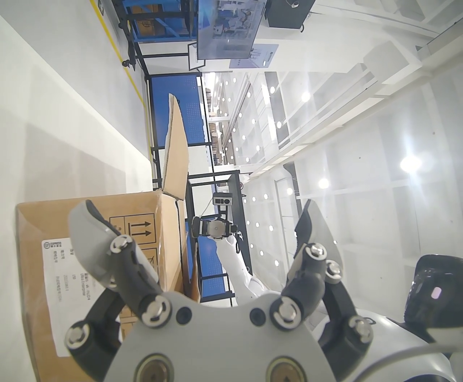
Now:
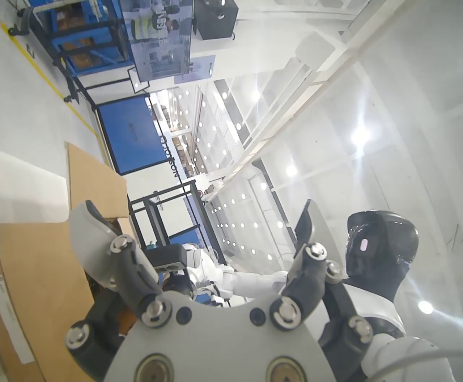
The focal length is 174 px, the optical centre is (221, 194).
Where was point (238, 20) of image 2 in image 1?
[311, 12]
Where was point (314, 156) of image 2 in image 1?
[354, 173]
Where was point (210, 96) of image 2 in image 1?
[257, 88]
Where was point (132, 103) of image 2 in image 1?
[183, 80]
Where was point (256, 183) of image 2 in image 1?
[282, 186]
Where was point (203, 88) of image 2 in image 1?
[252, 77]
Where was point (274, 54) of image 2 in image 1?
[339, 56]
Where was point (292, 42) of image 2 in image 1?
[362, 47]
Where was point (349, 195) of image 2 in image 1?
[382, 223]
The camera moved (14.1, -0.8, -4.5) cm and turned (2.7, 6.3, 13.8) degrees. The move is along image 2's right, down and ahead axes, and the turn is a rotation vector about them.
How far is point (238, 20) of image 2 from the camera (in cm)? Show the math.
Match in image 1: (311, 12)
Lens distortion: too large to triangulate
Depth ≈ 310.9 cm
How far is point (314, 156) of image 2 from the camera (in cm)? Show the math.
Match in image 1: (354, 173)
Lens distortion: too large to triangulate
Depth ≈ 448.0 cm
